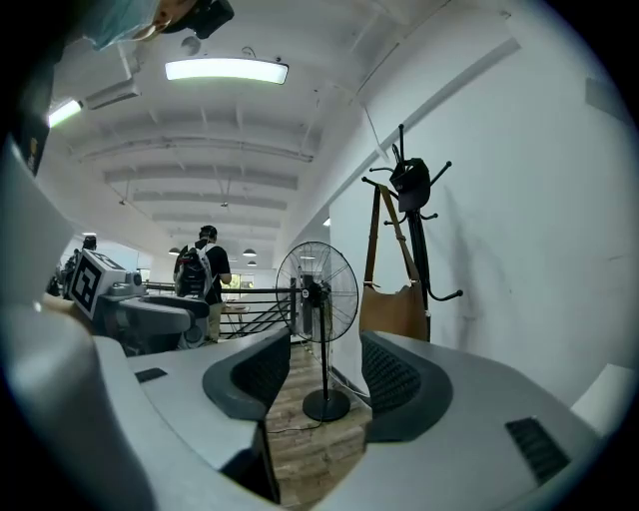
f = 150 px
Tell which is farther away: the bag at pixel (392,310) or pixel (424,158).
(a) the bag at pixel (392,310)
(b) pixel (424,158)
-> (b)
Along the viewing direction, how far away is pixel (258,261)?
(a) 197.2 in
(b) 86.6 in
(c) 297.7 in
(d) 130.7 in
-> (a)
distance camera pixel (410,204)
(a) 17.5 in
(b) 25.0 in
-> (a)
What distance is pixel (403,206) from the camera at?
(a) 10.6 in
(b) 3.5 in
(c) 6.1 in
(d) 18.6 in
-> (d)
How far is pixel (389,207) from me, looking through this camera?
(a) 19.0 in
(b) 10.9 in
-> (a)
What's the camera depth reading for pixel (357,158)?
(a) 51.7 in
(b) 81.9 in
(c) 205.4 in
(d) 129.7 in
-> (a)
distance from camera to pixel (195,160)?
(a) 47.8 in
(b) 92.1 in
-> (b)
